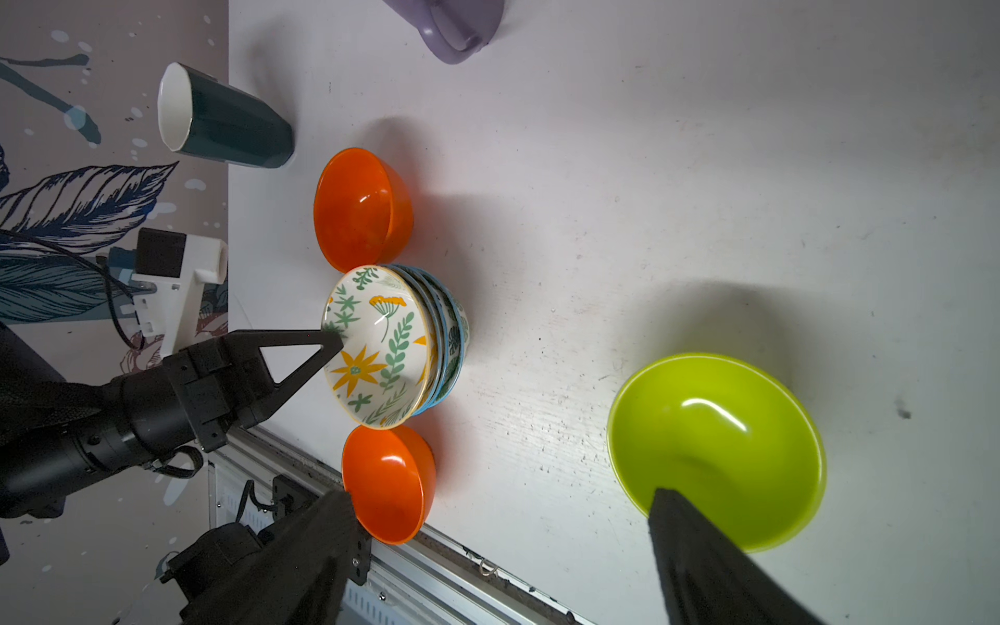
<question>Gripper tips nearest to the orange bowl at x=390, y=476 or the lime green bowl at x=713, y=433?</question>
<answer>For the orange bowl at x=390, y=476 versus the lime green bowl at x=713, y=433, the item nearer the tool tip is the lime green bowl.</answer>
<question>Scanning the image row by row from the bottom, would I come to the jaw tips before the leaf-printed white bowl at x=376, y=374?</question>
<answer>Yes.</answer>
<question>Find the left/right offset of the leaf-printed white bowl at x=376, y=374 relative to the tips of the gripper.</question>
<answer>Lining my fingers up with the leaf-printed white bowl at x=376, y=374 takes a sideways move of 11.2 cm left.</answer>
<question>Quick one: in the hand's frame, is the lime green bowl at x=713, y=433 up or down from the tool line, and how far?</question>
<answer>The up/down move of the end effector in its own frame that lines it up with the lime green bowl at x=713, y=433 is 9.1 cm down.</answer>
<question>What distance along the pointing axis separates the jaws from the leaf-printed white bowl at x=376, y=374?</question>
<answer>Looking down the gripper's axis, the fingertips are behind the leaf-printed white bowl at x=376, y=374 by 19.1 cm.</answer>
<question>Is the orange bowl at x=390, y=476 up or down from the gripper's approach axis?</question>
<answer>To aim directly at the orange bowl at x=390, y=476, the end effector must shift, in its own frame, down.</answer>
